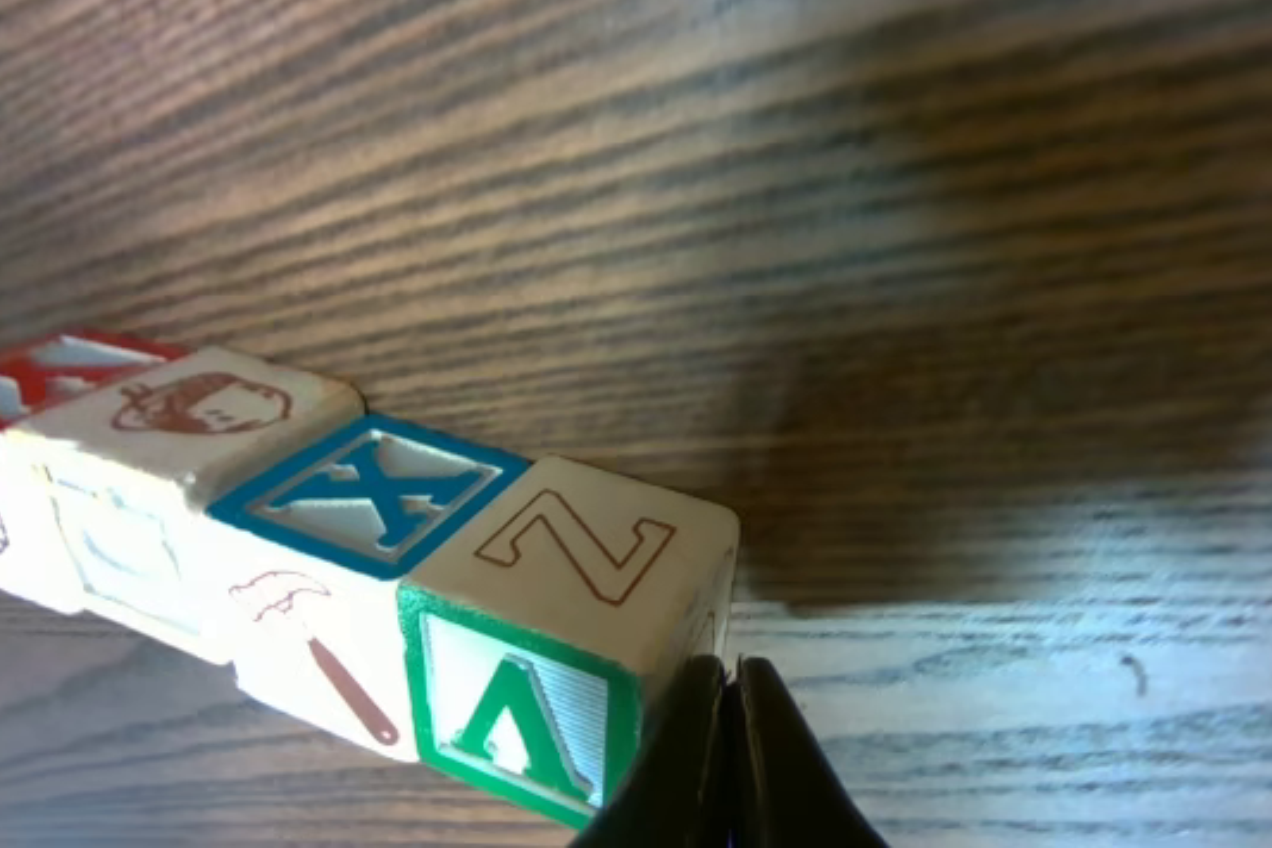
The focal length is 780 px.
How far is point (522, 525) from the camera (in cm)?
9.5
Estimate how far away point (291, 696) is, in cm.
10.5
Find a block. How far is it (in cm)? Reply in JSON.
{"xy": [156, 441], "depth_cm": 9.9}
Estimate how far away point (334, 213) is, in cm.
10.3
